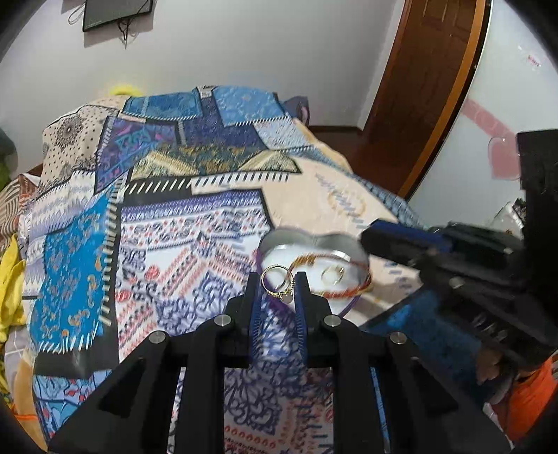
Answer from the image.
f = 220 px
proximity winner the surface at <314, 304> vs the wooden door at <430, 79> ... surface at <314, 304>
depth of the surface at <400, 105> (inches) ... 56.6
closer to viewer the surface at <171, 97> vs the surface at <236, 187> ... surface at <236, 187>
